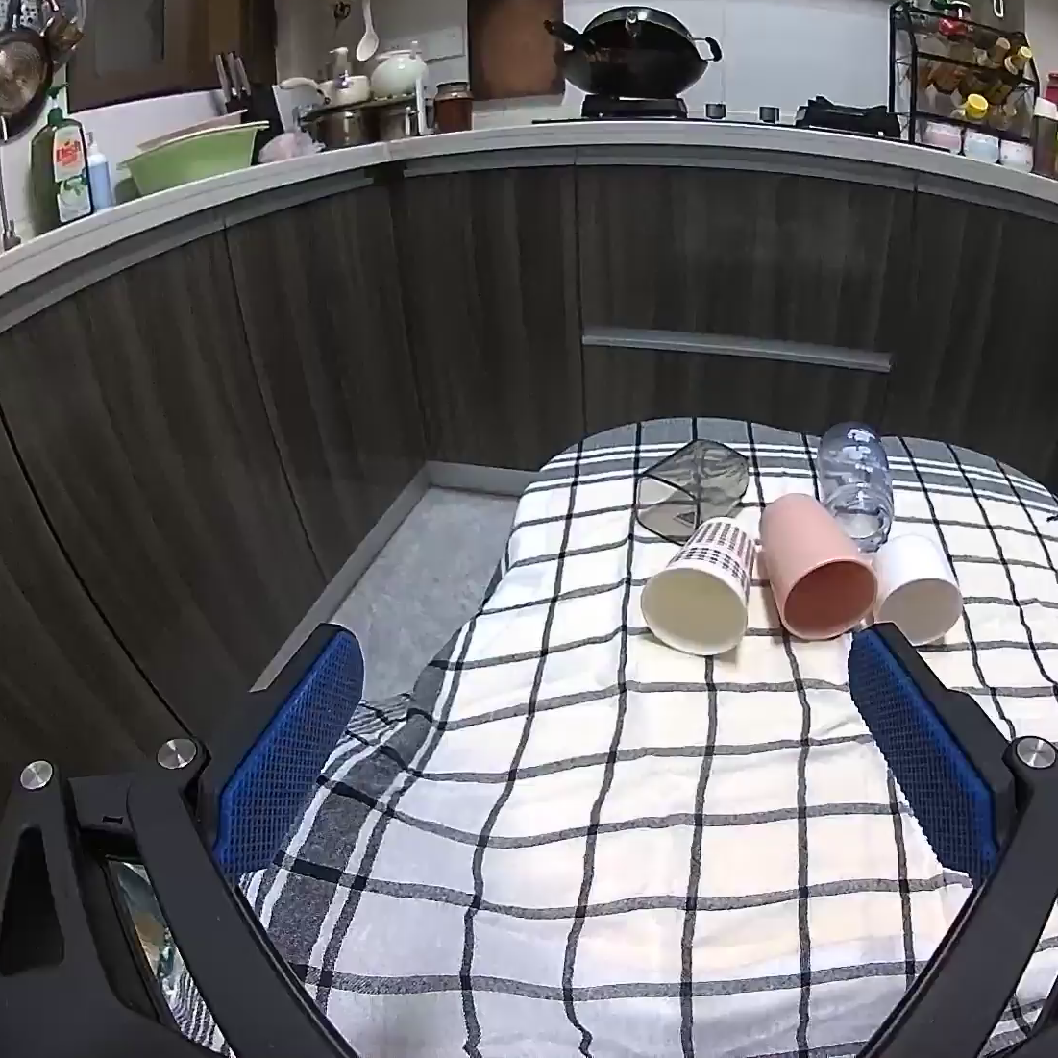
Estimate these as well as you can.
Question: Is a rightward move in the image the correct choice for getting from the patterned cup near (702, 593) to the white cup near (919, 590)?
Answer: yes

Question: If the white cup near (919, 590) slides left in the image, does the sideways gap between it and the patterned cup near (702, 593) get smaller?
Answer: yes

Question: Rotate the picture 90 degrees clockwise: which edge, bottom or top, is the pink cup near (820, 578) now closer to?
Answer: bottom

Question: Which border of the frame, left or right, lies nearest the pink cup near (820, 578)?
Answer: right

